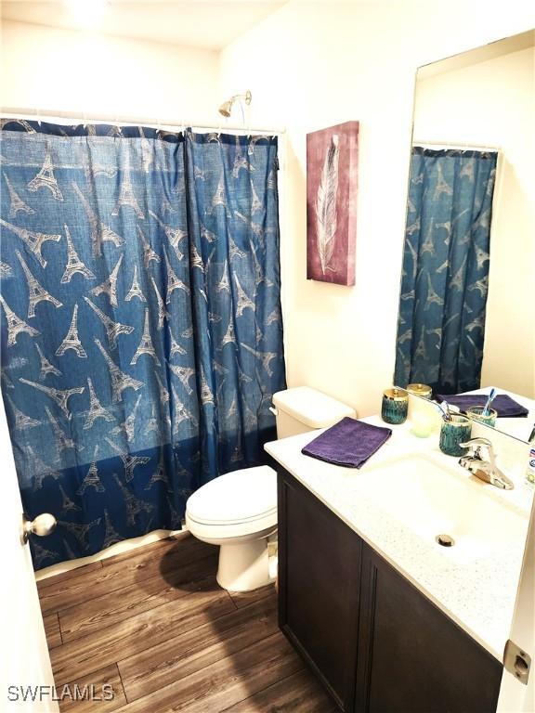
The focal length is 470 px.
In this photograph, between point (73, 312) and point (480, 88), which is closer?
point (480, 88)

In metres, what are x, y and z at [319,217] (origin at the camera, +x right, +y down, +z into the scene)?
(0.23, -0.61, 2.10)

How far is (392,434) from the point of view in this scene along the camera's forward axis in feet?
5.80

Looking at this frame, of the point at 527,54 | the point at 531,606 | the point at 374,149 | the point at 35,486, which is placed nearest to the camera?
the point at 531,606

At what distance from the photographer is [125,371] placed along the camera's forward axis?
7.23 ft

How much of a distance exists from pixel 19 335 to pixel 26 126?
2.67 feet

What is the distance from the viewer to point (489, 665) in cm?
94

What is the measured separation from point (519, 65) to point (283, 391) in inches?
63.6

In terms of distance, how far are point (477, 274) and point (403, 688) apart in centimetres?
122

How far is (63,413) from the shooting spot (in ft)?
6.99

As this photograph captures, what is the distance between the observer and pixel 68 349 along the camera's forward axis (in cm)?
207

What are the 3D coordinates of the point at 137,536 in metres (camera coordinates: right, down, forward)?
(-0.67, 0.93, 2.45)

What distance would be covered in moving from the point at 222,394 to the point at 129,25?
6.14 feet

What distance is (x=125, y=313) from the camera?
84.2 inches

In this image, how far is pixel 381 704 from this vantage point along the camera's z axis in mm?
1315

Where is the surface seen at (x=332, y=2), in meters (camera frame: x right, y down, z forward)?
(0.25, -1.38, 1.84)

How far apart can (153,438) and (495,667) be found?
1.76 m

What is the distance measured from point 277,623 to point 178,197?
74.8 inches

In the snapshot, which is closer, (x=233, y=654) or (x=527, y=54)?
(x=527, y=54)

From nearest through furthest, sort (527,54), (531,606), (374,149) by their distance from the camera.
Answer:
1. (531,606)
2. (527,54)
3. (374,149)

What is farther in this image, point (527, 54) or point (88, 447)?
point (88, 447)

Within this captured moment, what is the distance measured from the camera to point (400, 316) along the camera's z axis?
6.02 feet

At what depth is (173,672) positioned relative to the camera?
1796 mm
